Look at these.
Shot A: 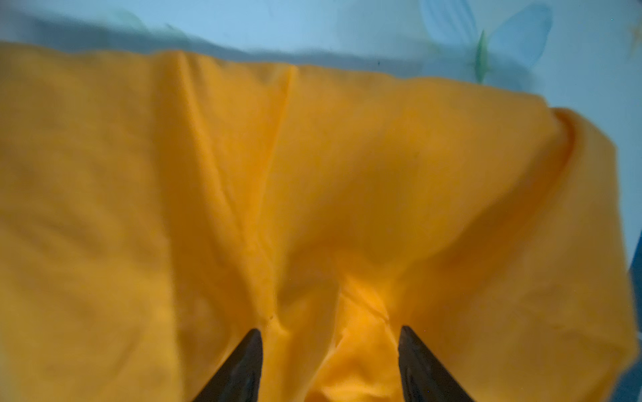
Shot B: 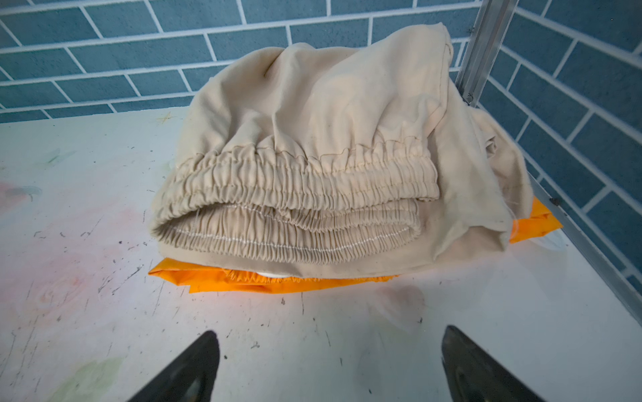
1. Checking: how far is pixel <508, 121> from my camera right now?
about 34.1 cm
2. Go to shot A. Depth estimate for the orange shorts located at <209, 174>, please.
about 10.6 cm
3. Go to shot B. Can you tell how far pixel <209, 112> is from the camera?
about 15.9 cm
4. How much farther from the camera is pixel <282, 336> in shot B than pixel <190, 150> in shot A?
5.9 cm
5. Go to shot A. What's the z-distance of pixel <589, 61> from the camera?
about 16.0 cm
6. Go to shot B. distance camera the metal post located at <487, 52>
about 35.6 cm
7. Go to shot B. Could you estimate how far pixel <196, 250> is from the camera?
about 13.2 cm
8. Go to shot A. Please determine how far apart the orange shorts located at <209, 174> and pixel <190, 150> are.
about 1.3 cm
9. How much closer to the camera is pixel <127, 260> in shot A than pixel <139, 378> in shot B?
5.0 cm
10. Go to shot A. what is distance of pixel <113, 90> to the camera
about 9.8 cm
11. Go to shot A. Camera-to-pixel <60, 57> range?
about 9.2 cm
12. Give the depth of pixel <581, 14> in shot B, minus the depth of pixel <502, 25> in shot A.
10.0 cm
